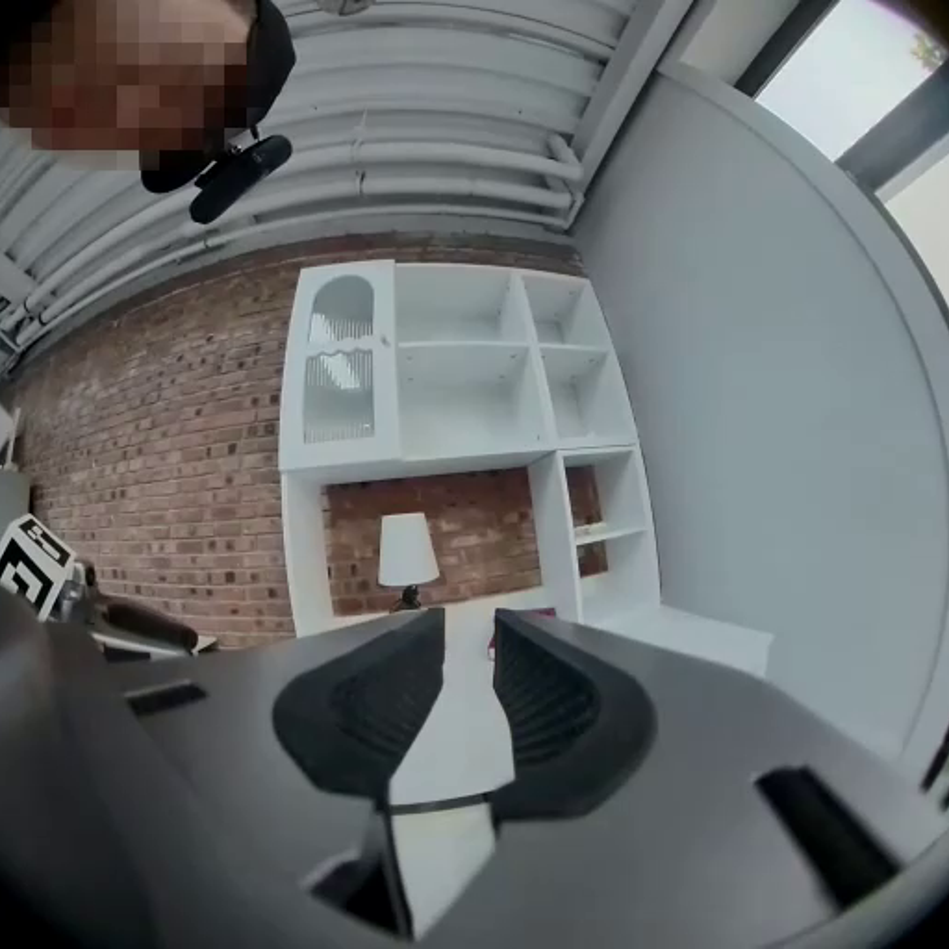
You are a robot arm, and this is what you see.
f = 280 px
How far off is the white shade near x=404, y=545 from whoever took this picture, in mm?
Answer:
673 mm
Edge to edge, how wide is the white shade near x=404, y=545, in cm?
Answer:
13.2 cm
